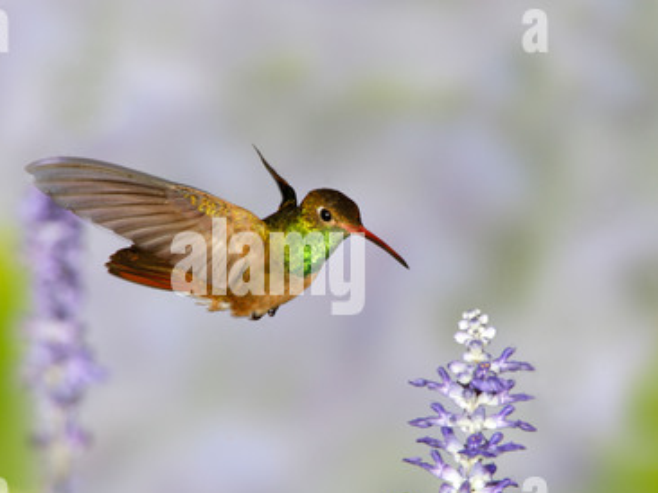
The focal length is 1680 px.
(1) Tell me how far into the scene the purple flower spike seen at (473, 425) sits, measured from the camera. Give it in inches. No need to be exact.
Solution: 17 in
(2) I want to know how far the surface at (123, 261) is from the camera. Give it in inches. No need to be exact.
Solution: 22 in
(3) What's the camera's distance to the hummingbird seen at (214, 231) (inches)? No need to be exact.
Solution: 22 in
